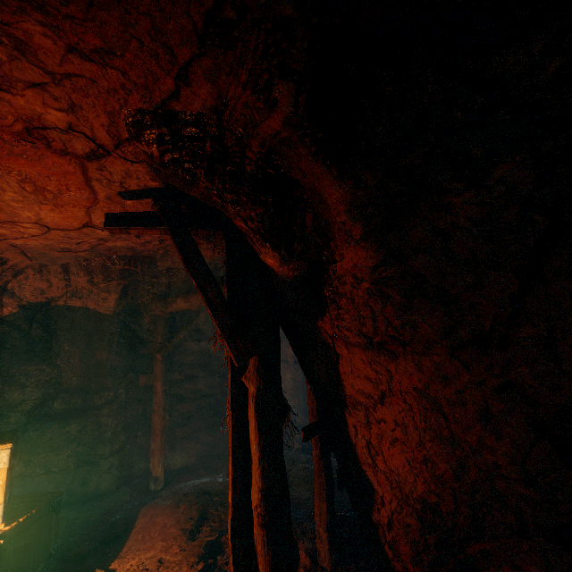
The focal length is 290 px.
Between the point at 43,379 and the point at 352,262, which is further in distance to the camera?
the point at 43,379

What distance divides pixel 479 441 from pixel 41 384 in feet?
22.0

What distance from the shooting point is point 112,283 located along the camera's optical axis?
220 inches

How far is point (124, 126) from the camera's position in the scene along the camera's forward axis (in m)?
2.28

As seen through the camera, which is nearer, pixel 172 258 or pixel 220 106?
pixel 220 106

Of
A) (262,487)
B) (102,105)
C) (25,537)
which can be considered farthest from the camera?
(25,537)

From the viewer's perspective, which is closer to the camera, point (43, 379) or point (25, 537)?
point (25, 537)

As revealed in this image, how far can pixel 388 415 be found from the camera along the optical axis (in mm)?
2283

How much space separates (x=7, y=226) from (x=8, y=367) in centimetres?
280

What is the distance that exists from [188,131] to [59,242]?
10.7ft

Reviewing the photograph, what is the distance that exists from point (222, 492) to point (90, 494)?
9.16ft

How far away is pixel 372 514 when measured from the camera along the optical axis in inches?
96.4

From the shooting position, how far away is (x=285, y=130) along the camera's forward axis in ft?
6.48

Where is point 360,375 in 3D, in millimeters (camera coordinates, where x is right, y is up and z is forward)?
(650, -783, 2492)

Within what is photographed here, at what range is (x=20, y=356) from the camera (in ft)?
16.4

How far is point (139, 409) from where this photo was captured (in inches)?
260

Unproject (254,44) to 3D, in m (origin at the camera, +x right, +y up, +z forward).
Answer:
(-0.17, 1.33, 1.57)

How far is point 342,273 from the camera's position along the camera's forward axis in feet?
8.39

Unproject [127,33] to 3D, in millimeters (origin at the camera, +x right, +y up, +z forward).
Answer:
(-881, 1403, 1589)

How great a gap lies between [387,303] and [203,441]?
7305 millimetres

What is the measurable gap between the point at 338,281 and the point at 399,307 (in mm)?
586

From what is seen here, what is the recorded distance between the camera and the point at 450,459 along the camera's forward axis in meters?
2.04

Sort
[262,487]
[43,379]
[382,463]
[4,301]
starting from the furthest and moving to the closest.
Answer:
1. [43,379]
2. [4,301]
3. [262,487]
4. [382,463]
